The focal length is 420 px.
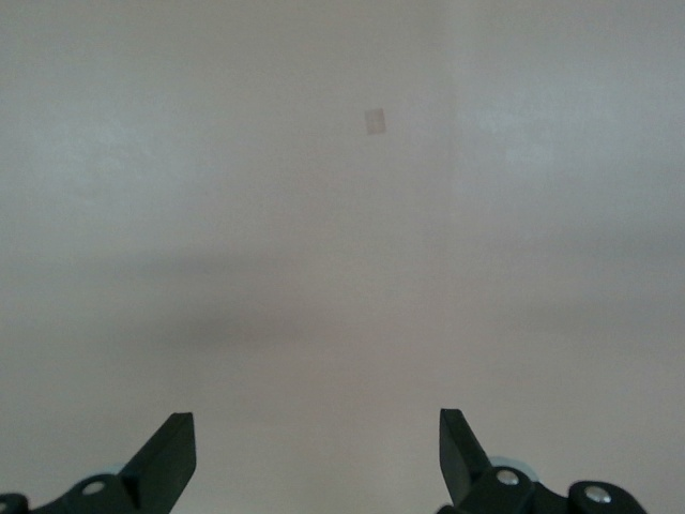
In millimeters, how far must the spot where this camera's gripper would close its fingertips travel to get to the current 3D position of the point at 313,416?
457

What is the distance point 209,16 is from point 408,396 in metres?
0.555

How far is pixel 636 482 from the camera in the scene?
1.952 ft

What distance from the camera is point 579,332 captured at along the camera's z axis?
0.557 m

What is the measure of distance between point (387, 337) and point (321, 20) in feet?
1.342

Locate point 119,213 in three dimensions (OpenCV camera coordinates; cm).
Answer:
(-30.0, -6.4, 54.5)

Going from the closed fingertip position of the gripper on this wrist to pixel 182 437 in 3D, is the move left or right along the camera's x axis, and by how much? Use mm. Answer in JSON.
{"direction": "left", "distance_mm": 45}

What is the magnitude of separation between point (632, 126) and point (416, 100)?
268 mm

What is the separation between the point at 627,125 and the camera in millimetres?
507

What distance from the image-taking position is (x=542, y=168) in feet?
1.705

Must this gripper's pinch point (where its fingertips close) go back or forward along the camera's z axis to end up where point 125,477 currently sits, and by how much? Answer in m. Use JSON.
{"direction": "back", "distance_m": 0.050}

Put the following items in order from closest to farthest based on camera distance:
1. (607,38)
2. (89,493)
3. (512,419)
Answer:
(89,493)
(607,38)
(512,419)

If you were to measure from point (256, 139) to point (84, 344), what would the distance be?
377 mm

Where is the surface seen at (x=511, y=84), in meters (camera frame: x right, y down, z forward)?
(0.202, -0.217, 0.503)

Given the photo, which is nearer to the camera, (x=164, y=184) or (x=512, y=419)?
(x=164, y=184)

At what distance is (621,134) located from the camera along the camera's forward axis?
0.509m

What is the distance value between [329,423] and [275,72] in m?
0.476

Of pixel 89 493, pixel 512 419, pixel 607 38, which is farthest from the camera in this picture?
pixel 512 419

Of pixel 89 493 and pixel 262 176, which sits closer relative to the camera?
pixel 89 493

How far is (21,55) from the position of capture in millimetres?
512

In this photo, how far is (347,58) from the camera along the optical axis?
1.649ft

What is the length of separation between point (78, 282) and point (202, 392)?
228 mm

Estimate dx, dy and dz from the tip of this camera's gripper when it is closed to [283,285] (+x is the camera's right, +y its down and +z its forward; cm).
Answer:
(-7.4, -3.0, 39.3)

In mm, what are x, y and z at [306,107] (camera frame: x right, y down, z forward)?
(-49, -192, 515)

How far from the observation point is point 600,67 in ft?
1.628

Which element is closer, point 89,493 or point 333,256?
point 89,493

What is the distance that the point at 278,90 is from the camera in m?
0.512
